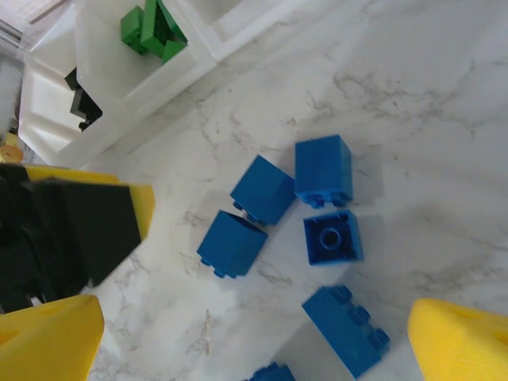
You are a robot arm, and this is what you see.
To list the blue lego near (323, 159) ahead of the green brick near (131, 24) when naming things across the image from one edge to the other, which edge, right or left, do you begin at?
right
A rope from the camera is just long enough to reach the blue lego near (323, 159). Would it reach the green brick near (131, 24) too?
no
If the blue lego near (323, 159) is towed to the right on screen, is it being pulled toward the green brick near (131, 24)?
no
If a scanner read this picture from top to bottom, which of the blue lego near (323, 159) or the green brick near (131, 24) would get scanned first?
the green brick
